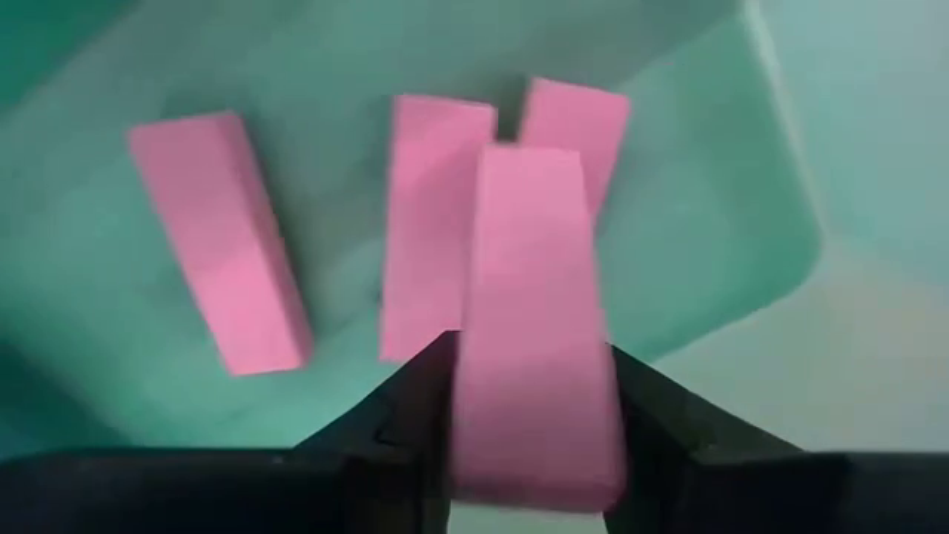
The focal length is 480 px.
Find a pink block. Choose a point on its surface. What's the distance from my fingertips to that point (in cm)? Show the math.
Where the fingertips would meet: pixel (522, 354), depth ≈ 11.0 cm
Pink block: pixel (193, 153), depth ≈ 11.4 cm
Ahead = object depth − fingertip depth = 11.4 − 11.0 = 0.4 cm
Right of the fingertips ≈ -7.8 cm
Down from the fingertips ≈ -4.7 cm
Total distance = √(ahead² + right² + down²) = √(0.4² + (-7.8)² + (-4.7)²) = 9.1 cm
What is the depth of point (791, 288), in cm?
15.3
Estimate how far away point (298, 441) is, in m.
0.176
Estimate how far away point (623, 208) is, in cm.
14.0
